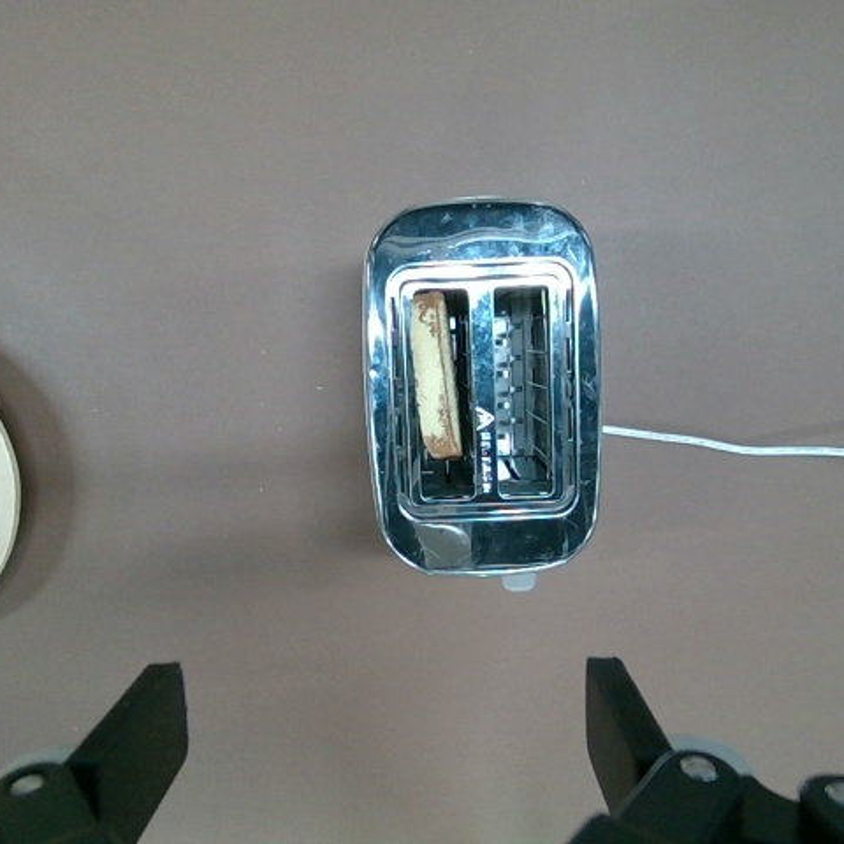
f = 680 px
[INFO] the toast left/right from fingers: Right by 0.015 m
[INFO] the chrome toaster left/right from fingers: Right by 0.044 m
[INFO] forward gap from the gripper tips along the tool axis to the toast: 0.244 m
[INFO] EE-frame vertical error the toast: Up by 0.062 m
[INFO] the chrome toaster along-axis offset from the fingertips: 0.282 m
